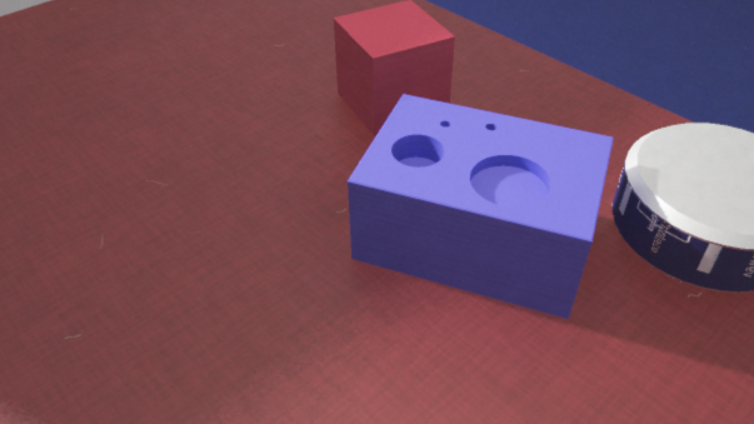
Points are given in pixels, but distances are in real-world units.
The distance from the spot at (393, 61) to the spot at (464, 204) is 12cm.
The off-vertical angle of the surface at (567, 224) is 90°.
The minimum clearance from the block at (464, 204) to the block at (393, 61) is 3cm.
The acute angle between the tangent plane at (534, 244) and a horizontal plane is 90°.
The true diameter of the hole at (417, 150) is 2cm.
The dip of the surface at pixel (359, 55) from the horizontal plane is 89°.
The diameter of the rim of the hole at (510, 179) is 3cm.
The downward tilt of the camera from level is 43°.
